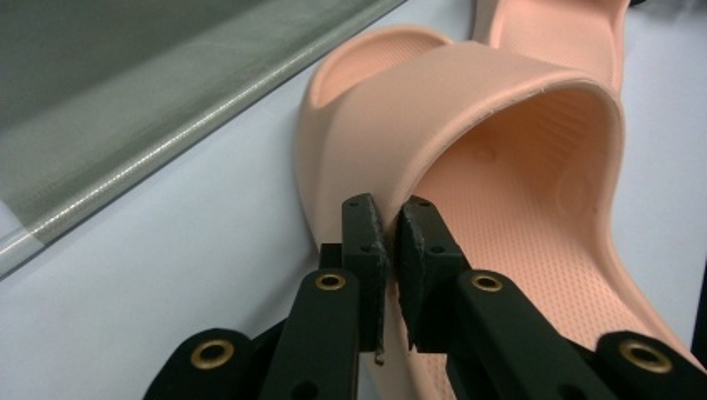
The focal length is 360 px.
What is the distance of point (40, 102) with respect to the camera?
0.200 metres

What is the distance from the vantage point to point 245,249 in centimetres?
16.3

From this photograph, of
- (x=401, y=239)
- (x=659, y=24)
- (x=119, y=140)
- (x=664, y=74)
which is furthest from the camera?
(x=659, y=24)

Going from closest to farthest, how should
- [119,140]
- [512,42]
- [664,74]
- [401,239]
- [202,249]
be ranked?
[401,239] → [202,249] → [119,140] → [512,42] → [664,74]

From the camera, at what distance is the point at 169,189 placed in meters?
0.177

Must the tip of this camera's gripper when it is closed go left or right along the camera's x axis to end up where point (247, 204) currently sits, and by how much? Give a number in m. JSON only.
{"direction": "left", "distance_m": 0.061}

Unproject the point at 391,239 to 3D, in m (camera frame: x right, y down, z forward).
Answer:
(0.010, 0.010, 0.097)

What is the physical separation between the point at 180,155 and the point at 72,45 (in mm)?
123

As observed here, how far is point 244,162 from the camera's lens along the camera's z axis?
0.621 feet

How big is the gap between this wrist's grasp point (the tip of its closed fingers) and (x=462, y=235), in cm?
7.4

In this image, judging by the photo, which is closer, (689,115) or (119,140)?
(119,140)

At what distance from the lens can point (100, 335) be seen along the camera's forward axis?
0.138 meters

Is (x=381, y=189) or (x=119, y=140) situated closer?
(x=381, y=189)

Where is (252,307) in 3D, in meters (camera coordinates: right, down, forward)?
(-0.042, 0.044, 0.149)

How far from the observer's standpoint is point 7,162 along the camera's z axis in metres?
0.177

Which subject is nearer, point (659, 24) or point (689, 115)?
point (689, 115)

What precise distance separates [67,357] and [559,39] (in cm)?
31.8

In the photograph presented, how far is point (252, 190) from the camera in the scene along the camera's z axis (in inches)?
7.10

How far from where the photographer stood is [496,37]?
230 mm

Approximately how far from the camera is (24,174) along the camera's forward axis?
17.3cm

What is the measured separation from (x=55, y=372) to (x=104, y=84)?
0.159 metres

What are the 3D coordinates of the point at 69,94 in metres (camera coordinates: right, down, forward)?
(-0.163, -0.061, 0.205)

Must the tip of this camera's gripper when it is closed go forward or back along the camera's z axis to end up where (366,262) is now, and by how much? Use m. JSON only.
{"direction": "back", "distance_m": 0.039}

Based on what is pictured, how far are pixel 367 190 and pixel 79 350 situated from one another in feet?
0.411

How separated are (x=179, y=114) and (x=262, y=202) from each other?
77 mm

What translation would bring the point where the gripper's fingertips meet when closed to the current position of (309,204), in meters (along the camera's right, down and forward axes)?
(-0.030, -0.006, 0.050)

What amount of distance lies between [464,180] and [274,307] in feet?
0.362
